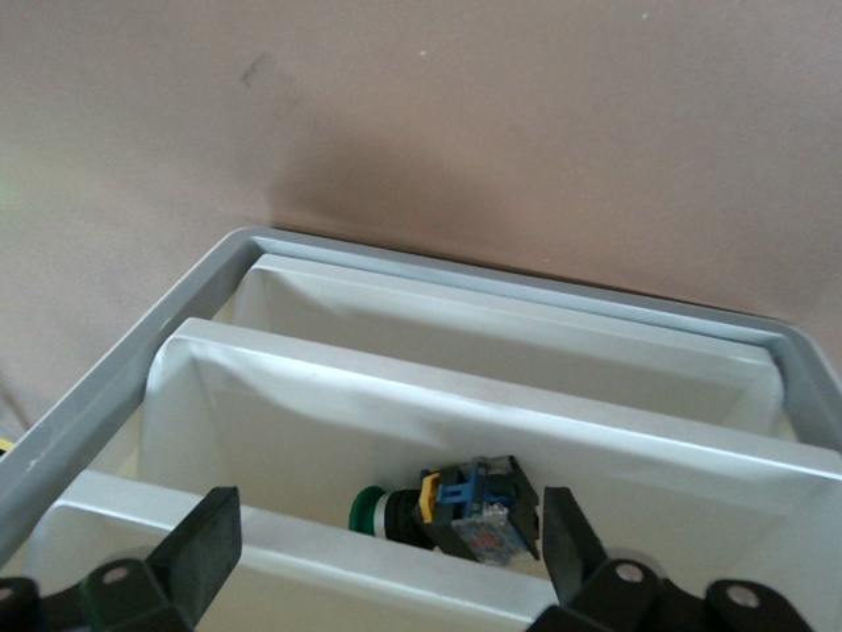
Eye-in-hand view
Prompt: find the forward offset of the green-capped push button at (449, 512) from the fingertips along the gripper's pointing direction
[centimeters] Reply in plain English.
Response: The fingertips would draw level with the green-capped push button at (449, 512) after a forward move of 3.8 centimeters.

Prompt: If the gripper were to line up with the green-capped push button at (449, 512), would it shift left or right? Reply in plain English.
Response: Relative to the end effector, the green-capped push button at (449, 512) falls on the right.

